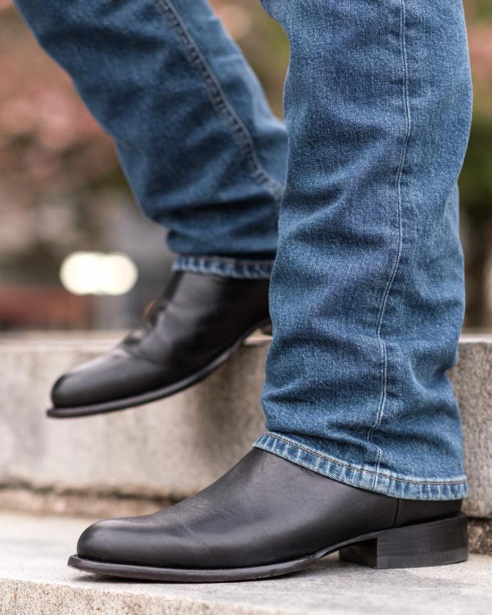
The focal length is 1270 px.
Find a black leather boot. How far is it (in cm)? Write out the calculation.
Position in the image: (271, 529)
Edge pixels: (80, 540), (465, 517)
Size in pixels = √((465 - 80)² + (540 - 517)²) = 386 px
Actual size ≈ 28.2 cm
Distance = focal length × actual size / size in pixels = 1270 × 28.2 / 386 = 92.8 cm
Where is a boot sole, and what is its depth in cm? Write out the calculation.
Position in the image: (353, 550)
Edge pixels: (68, 564), (467, 541)
Size in pixels = √((467 - 68)² + (564 - 541)²) = 400 px
Actual size ≈ 30.6 cm
Distance = focal length × actual size / size in pixels = 1270 × 30.6 / 400 = 97.2 cm
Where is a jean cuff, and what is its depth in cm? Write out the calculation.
Position in the image: (360, 472)
Edge pixels: (253, 442), (465, 496)
Size in pixels = √((465 - 253)² + (496 - 442)²) = 219 px
Actual size ≈ 16.1 cm
Distance = focal length × actual size / size in pixels = 1270 × 16.1 / 219 = 93.4 cm
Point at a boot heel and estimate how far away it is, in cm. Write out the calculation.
Position in the image: (413, 546)
Edge pixels: (340, 557), (467, 537)
Size in pixels = √((467 - 340)² + (557 - 537)²) = 129 px
Actual size ≈ 9.9 cm
Distance = focal length × actual size / size in pixels = 1270 × 9.9 / 129 = 97.5 cm
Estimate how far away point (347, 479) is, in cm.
93.1
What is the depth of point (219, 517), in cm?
93.0
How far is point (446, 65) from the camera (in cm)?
93.2
